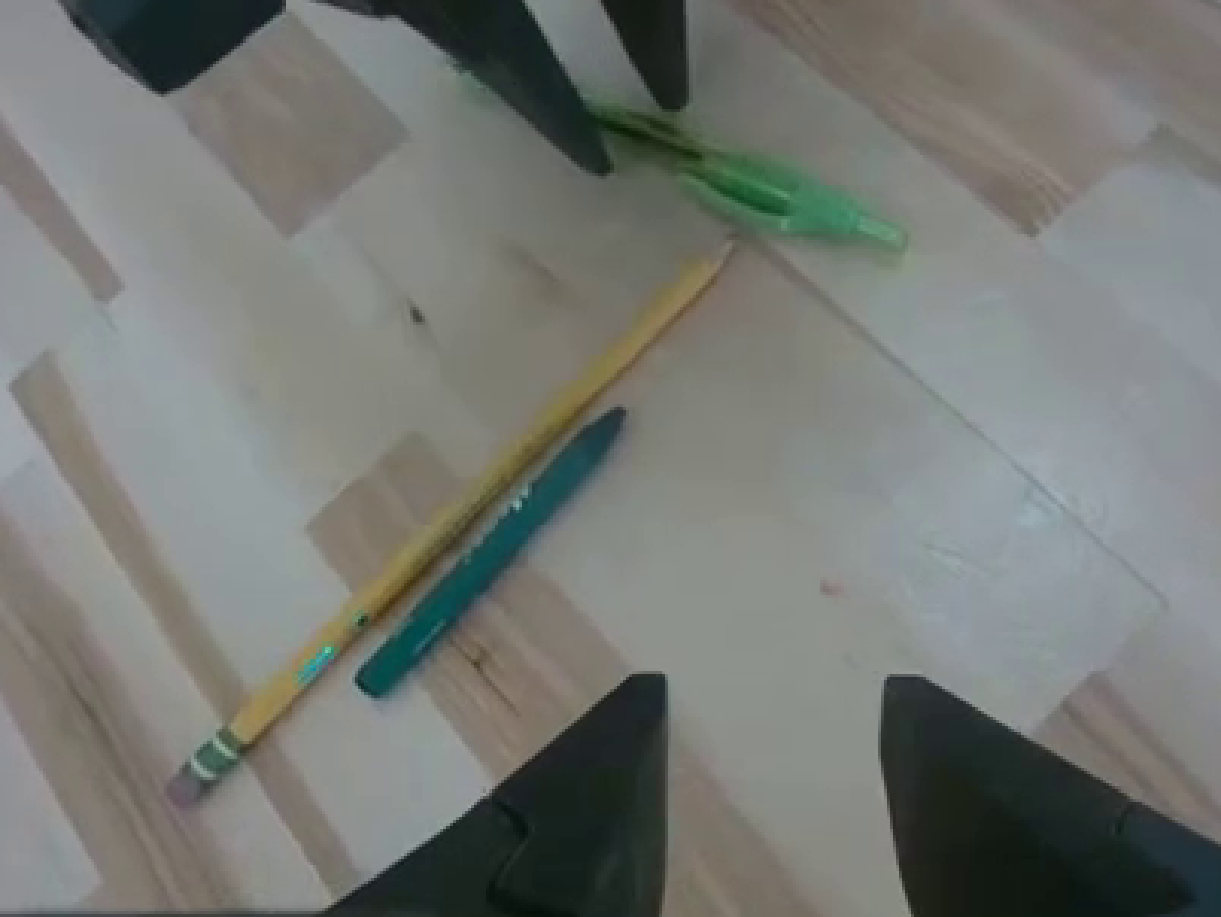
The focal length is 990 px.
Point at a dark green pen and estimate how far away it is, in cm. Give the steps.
Pixel: (542, 496)
Opposite edges: (365, 693), (622, 409)
Span in the image = sqrt((622 - 365)**2 + (693 - 409)**2) = 383 px
Real span ~ 9.0 cm
Distance = focal length * real span / span in the image = 990 * 9.0 / 383 = 23.3 cm
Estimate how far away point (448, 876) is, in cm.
6.3
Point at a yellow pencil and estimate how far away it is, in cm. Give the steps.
Pixel: (217, 754)
Opposite edges: (175, 799), (731, 243)
Span in the image = sqrt((731 - 175)**2 + (799 - 243)**2) = 786 px
Real span ~ 19.2 cm
Distance = focal length * real span / span in the image = 990 * 19.2 / 786 = 24.2 cm
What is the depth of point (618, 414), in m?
0.24
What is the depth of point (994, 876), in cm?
7.7
